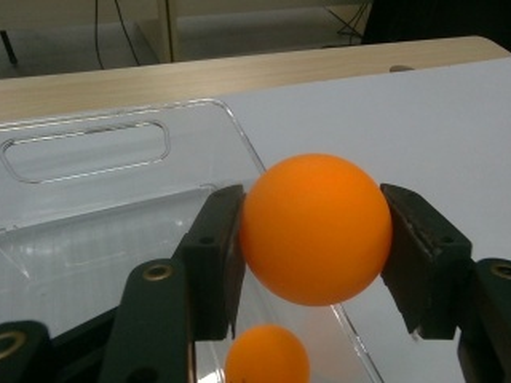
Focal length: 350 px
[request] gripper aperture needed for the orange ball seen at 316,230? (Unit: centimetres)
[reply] The orange ball seen at 316,230: about 3.5 centimetres.
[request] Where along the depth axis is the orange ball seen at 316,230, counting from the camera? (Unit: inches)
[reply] About 2.8 inches.
